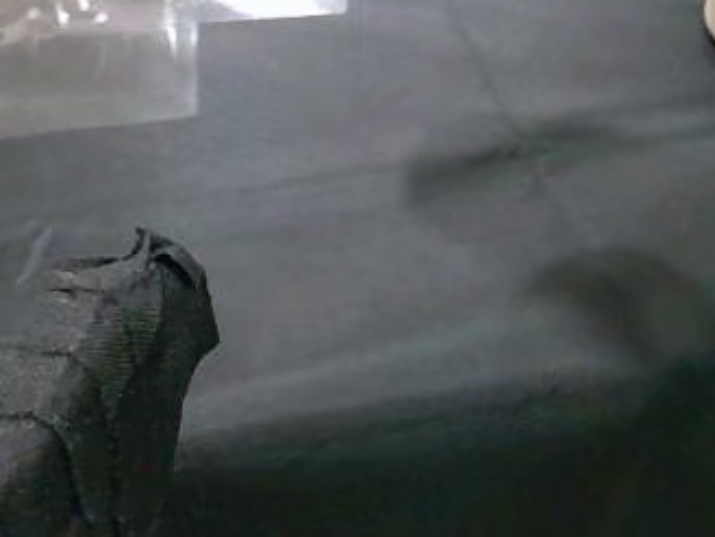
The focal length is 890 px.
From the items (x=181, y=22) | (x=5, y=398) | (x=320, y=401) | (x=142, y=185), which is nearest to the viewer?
(x=5, y=398)

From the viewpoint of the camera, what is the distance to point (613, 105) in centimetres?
25.6

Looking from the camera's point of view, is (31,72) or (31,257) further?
(31,72)

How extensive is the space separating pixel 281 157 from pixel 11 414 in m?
0.183

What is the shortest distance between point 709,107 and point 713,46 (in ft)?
0.108

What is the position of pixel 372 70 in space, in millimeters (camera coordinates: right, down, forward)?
(5, -61, 273)

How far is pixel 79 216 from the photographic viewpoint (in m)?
0.235

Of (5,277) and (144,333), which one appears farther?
(5,277)

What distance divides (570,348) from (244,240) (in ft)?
0.277

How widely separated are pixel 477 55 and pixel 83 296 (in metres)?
0.213

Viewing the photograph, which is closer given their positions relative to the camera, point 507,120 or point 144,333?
point 144,333

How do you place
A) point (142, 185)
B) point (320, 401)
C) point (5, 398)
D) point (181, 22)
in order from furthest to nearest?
point (181, 22) → point (142, 185) → point (320, 401) → point (5, 398)

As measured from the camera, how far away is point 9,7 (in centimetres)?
30.2

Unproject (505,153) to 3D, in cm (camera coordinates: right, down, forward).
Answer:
(4.1, -3.2, 24.4)

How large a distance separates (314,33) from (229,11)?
0.032 m

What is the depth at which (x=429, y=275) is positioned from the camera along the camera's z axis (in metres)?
0.216

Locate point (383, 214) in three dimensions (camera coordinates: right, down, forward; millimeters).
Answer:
(7, -14, 230)

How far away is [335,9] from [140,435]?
23.6 centimetres

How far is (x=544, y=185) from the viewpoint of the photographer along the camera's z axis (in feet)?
0.771

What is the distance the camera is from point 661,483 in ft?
0.671

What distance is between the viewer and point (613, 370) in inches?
7.76

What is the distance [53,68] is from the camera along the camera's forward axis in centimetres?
27.8

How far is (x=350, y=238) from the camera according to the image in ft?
0.739
